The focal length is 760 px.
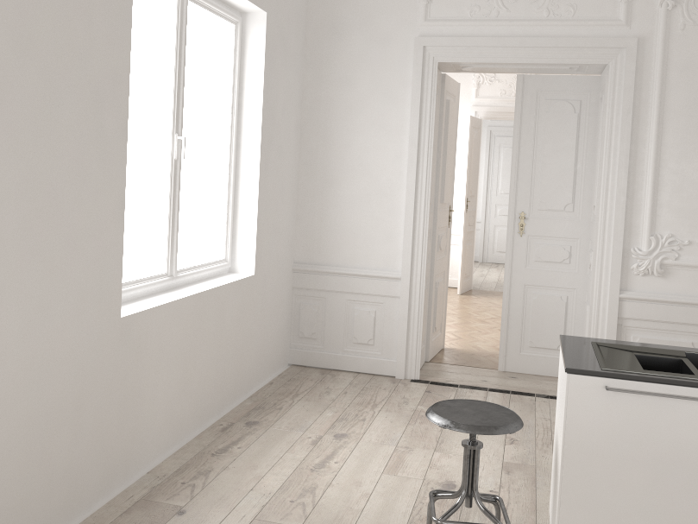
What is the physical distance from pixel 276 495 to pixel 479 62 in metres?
3.49

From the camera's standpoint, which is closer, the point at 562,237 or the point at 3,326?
the point at 3,326

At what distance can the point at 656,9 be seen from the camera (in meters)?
5.27

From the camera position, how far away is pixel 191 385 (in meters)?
4.35

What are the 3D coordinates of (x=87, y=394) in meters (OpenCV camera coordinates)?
(-1.13, 0.57, 3.30)

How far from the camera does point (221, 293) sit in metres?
4.66

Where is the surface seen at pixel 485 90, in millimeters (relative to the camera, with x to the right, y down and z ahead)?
(1920, -2419, 10664)

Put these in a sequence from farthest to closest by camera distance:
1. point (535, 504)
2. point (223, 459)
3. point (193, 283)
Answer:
point (193, 283) > point (223, 459) > point (535, 504)

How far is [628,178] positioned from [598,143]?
357 mm

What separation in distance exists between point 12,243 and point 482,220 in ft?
41.1

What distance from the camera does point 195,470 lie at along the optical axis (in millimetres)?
3932

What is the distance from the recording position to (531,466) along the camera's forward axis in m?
4.27

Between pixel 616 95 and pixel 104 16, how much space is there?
3.67m

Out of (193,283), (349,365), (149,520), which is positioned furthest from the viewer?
(349,365)

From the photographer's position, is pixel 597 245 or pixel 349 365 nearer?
pixel 597 245

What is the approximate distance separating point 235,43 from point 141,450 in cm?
266

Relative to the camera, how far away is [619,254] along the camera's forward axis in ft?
17.9

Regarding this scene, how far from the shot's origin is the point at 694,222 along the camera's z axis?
17.6 ft

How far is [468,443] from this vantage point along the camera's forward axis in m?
3.24

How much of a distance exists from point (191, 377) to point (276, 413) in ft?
2.57

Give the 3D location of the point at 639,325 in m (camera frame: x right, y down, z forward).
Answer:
(2.06, 0.45, 5.50)

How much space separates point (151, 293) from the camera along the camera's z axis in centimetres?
417

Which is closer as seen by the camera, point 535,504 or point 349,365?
point 535,504
